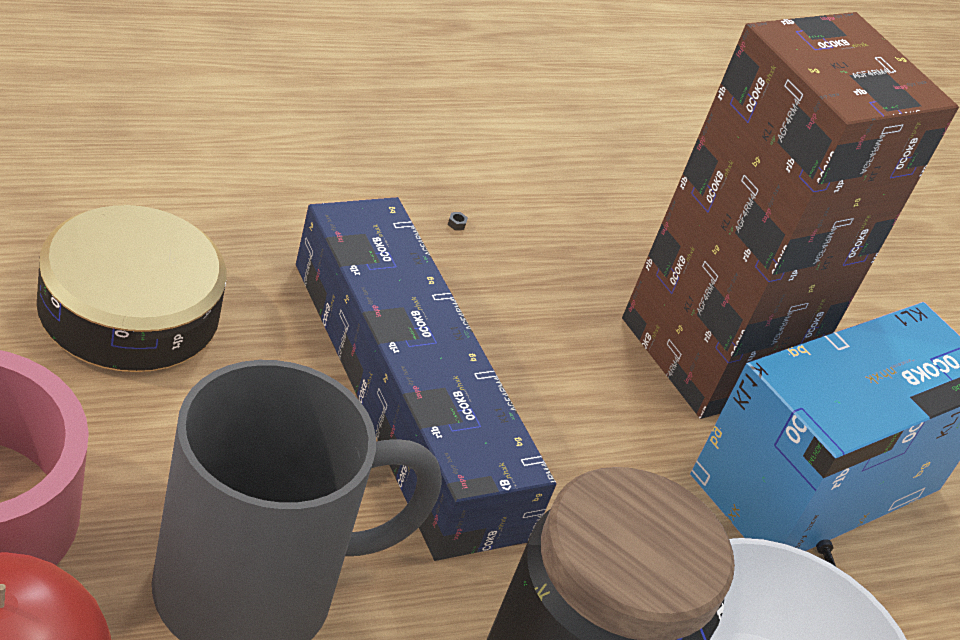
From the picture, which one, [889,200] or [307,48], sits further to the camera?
[307,48]

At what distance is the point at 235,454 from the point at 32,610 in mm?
126

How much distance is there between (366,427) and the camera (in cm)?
57.5

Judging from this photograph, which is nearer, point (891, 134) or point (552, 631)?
point (552, 631)

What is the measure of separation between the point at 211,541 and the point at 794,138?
0.31 m

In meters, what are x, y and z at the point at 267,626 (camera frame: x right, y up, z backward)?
(-0.082, -0.118, -0.585)

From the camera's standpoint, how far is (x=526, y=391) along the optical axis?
2.466ft

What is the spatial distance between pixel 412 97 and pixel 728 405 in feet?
1.03

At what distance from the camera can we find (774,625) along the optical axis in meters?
0.67

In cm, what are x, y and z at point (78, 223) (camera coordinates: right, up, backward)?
(-18.8, 4.5, -70.9)

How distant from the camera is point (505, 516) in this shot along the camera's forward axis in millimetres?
657

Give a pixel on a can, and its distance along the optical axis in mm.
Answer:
(130, 288), 686 mm

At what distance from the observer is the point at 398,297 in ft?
2.35

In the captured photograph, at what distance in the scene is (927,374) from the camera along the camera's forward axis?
2.330ft

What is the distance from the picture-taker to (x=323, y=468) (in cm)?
61.4

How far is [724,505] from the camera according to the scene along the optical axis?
72.1cm

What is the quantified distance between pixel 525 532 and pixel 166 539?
0.17 meters

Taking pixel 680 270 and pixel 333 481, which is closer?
pixel 333 481
